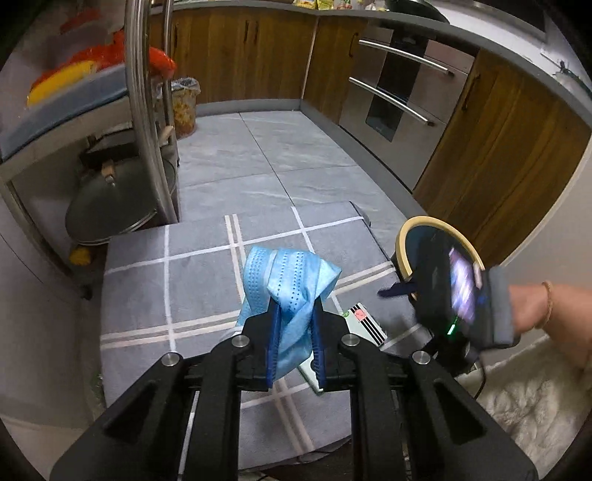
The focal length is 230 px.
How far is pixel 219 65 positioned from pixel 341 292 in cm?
137.1

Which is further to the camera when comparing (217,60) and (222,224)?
(217,60)

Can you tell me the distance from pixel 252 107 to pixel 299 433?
5.235ft

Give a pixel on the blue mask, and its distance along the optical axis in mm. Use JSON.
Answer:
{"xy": [287, 287], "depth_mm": 110}

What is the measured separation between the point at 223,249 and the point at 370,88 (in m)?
0.883

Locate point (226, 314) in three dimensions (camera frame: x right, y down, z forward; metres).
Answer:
(-0.094, 0.101, 0.298)

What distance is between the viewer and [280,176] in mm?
896

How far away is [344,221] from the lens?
0.445 m

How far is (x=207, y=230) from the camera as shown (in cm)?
38.1

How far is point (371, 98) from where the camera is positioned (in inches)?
32.41

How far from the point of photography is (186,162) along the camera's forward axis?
0.883 meters

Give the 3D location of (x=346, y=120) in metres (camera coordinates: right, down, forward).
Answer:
(0.276, -0.632, 1.033)

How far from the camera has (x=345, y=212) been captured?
1.512 ft

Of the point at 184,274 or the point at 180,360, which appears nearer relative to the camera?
the point at 180,360

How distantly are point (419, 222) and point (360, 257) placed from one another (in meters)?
0.176

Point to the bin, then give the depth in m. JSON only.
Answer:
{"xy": [403, 241], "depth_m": 0.391}

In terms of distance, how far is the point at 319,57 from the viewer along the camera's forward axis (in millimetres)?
1037

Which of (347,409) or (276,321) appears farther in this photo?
(347,409)

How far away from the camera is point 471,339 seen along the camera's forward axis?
12.1 centimetres
